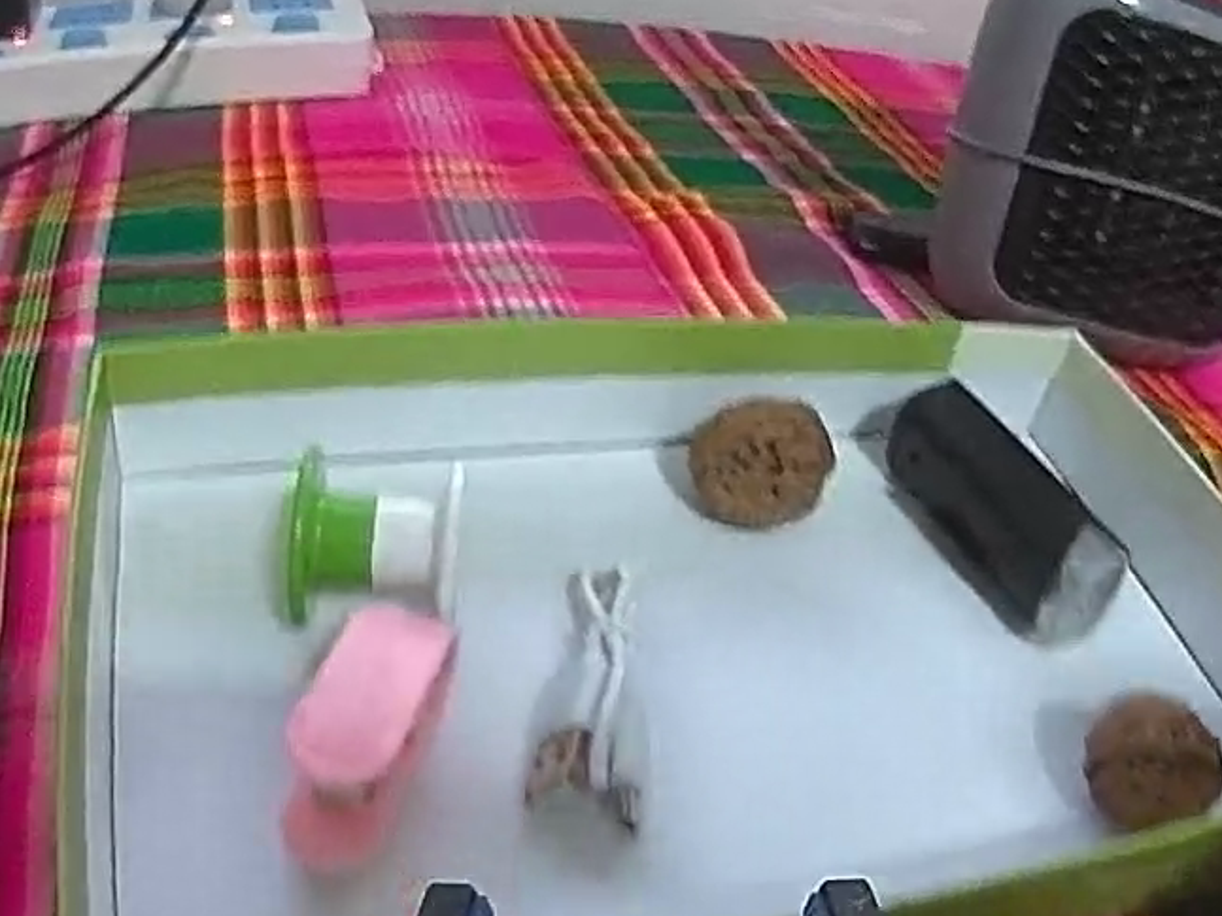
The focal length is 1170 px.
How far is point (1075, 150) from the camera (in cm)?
29.7
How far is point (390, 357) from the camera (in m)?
0.235
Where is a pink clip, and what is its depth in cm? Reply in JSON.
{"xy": [367, 711], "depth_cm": 17.5}
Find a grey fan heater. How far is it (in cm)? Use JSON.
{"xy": [1143, 106], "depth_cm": 28.7}
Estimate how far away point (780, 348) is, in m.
0.260
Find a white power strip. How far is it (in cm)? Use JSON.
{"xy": [263, 46], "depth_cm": 37.2}
